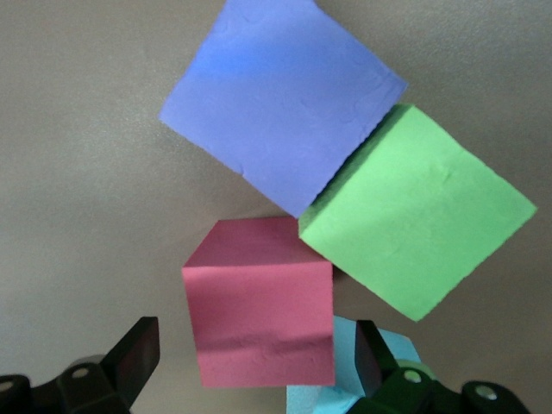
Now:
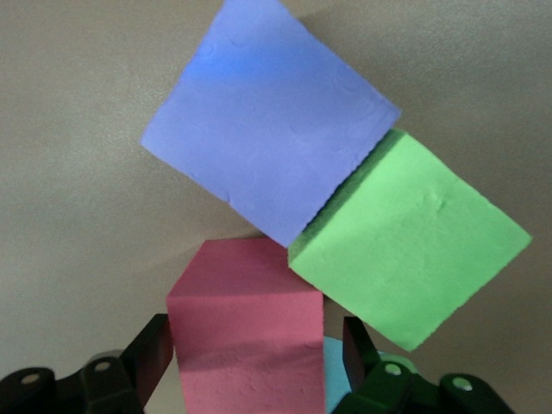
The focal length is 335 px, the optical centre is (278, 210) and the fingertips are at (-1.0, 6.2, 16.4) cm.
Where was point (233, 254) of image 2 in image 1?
[245, 231]
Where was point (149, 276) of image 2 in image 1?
[164, 255]
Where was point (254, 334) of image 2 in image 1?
[266, 303]
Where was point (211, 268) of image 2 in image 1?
[225, 243]
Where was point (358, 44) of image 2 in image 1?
[367, 25]
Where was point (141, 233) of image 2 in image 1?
[157, 213]
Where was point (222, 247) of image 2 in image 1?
[234, 225]
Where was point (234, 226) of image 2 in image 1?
[246, 206]
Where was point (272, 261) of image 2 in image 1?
[283, 237]
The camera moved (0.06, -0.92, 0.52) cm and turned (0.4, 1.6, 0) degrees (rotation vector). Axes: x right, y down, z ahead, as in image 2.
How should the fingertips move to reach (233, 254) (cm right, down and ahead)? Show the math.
Match in image 1: (245, 231)
Lens distortion: small
Corrected for the turn = (245, 231) rotated by (-0.4, -1.6, 0) degrees = (236, 233)
Disparity in y = 233 − 254 = -21 px
Pixels from centre = 233 − 210 = 23 px
Depth = (focal length × move down − pixels from centre × move ahead) / disparity = (335 × (-0.92) − 23 × 0.52) / (-21) = (-308.2 − 11.96) / (-21) = -320.16 / (-21) = 15.2 cm
Right of the camera = (x − centre x) × depth / focal length = (233 − 278) × 15.2 / 335 = -2.0 cm
Down from the camera = (y − centre y) × depth / focal length = (254 − 210) × 15.2 / 335 = 2.0 cm
From the fingertips = (right, down, depth) − fingertips = (-2.0, 2.0, 15.2) − (-1.0, 6.2, 16.4) = (-1.0, -4.2, -1.2) cm
If I closed now, would that point be between the fingertips? no
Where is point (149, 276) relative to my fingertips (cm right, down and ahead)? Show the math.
Match in image 1: (164, 255)
Lens distortion: small
Corrected for the turn = (164, 255) rotated by (-0.4, -1.6, 0) degrees = (153, 258)
Disparity in y = 258 − 276 = -18 px
Pixels from centre = 258 − 210 = 48 px
Depth = (focal length × move down − pixels from centre × move ahead) / disparity = (335 × (-0.92) − 48 × 0.52) / (-18) = (-308.2 − 24.96) / (-18) = -333.16 / (-18) = 18.5 cm
Right of the camera = (x − centre x) × depth / focal length = (149 − 278) × 18.5 / 335 = -7.1 cm
Down from the camera = (y − centre y) × depth / focal length = (276 − 210) × 18.5 / 335 = 3.6 cm
From the fingertips = (right, down, depth) − fingertips = (-7.1, 3.6, 18.5) − (-1.0, 6.2, 16.4) = (-6.1, -2.6, 2.1) cm
If I closed now, would that point be between the fingertips? no
